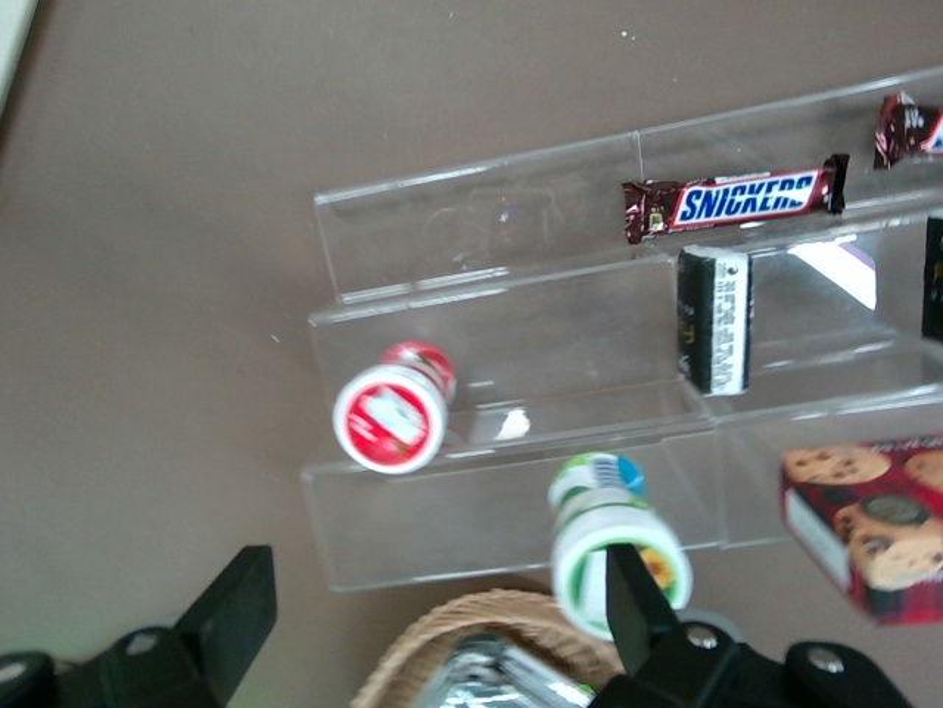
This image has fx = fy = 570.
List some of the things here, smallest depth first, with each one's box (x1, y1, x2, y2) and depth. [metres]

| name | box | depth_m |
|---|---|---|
| red cookie box | [781, 434, 943, 624] | 0.239 |
| white red plastic bottle | [333, 342, 455, 475] | 0.289 |
| Snickers chocolate bar | [874, 93, 943, 170] | 0.363 |
| Snickers chocolate bar | [623, 155, 849, 243] | 0.385 |
| woven wicker basket | [352, 590, 622, 708] | 0.454 |

